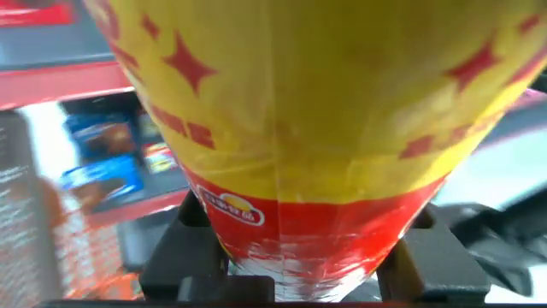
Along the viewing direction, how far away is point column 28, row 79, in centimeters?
Point column 28, row 79 sits about 33.4 cm away.
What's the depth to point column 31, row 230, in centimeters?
The depth is 29.1 cm.
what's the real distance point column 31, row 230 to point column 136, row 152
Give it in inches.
Somewhere around 15.8 in.
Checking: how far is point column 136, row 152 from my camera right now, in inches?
I'd estimate 26.6 in.
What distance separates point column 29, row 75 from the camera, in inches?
13.1 in or so.
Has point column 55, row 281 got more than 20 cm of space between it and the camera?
yes
